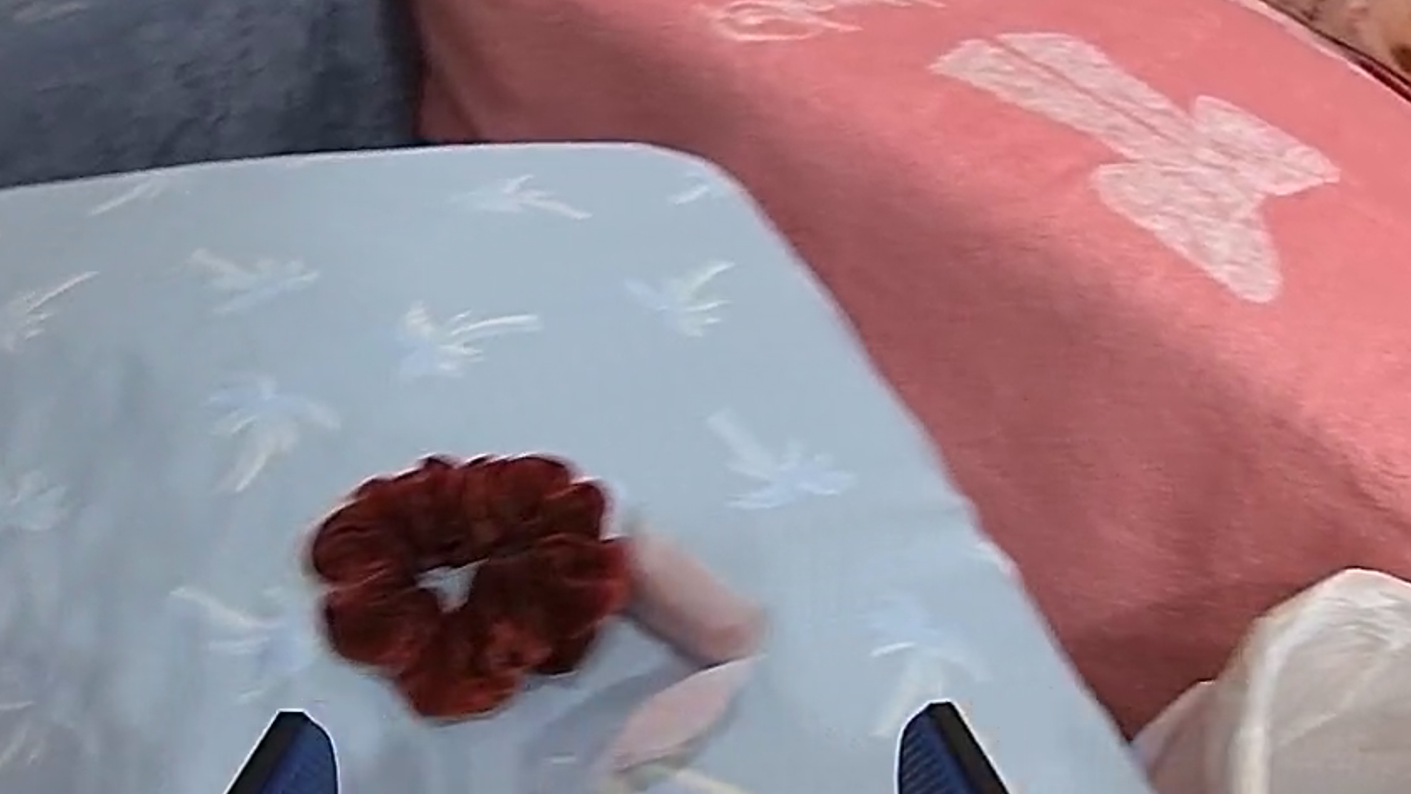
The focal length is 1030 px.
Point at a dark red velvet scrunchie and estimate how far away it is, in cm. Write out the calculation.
Location: (509, 520)
Edge pixels: (327, 632), (603, 534)
Apparent size = sqrt((603 - 327)**2 + (632 - 534)**2) = 293 px
Physical size ~ 7.8 cm
Depth = focal length * physical size / apparent size = 1030 * 7.8 / 293 = 27.4 cm
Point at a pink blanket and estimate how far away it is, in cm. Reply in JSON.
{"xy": [1216, 317], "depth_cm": 39.4}
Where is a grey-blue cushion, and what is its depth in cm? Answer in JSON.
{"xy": [118, 20], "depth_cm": 57.0}
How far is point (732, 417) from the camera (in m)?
0.36
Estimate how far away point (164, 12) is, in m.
0.59
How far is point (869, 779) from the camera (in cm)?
26.5
